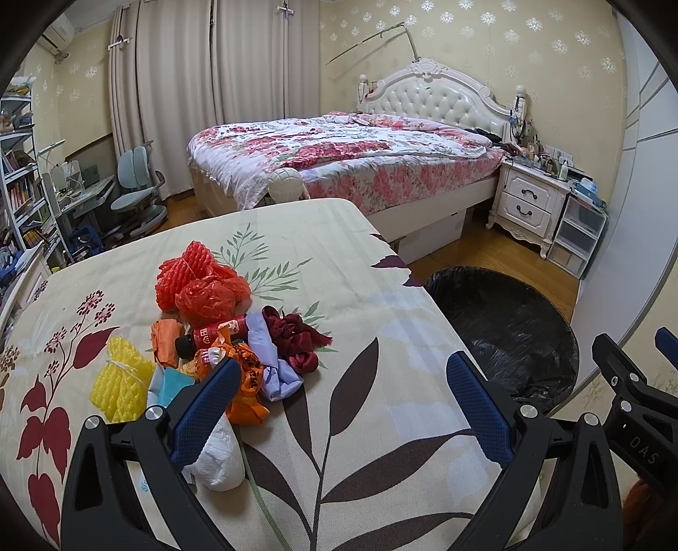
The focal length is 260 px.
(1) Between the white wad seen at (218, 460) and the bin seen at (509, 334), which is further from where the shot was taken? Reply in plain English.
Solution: Of the pair the bin seen at (509, 334) and the white wad seen at (218, 460), the one farther out is the bin.
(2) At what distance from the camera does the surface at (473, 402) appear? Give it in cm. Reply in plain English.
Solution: The range from the camera to the surface at (473, 402) is 8.4 centimeters.
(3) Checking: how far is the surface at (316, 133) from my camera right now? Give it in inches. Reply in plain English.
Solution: From the viewpoint of this photo, the surface at (316, 133) is 45.8 inches away.
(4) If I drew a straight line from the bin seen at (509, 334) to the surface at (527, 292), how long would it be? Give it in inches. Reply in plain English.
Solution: Going straight from the bin seen at (509, 334) to the surface at (527, 292) covers 3.1 inches.
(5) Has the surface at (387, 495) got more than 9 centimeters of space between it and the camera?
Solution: yes
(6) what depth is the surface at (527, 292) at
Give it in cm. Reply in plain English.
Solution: The surface at (527, 292) sits 36.7 centimeters from the camera.
